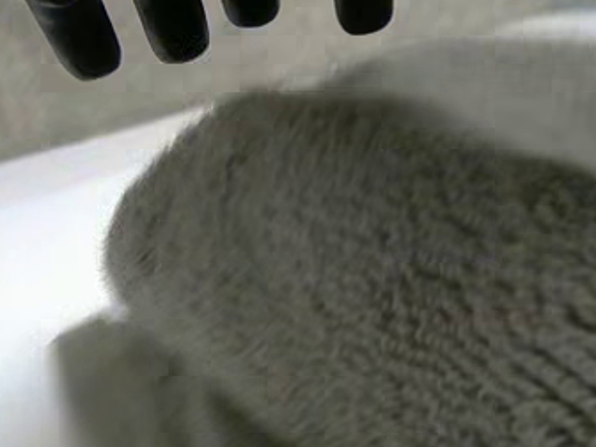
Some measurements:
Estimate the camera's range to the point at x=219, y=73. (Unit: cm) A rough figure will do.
68
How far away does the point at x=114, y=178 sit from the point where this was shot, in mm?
532
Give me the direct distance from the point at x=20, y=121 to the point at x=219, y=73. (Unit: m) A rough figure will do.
0.18
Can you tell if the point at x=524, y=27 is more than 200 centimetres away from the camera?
no
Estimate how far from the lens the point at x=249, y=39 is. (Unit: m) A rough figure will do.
0.68
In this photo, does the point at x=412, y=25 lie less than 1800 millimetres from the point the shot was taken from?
yes
